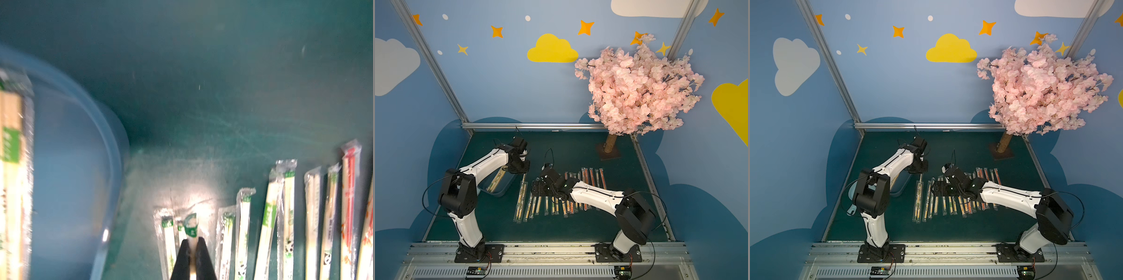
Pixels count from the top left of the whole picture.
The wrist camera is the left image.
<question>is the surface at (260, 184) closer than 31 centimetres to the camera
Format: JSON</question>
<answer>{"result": true}</answer>
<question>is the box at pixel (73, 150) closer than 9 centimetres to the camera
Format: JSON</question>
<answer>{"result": false}</answer>
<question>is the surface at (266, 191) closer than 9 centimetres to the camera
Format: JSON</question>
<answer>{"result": false}</answer>
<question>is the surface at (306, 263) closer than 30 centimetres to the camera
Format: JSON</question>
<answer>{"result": true}</answer>
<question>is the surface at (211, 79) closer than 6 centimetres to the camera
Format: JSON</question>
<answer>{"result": false}</answer>
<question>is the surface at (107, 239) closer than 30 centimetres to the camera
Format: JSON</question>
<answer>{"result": true}</answer>
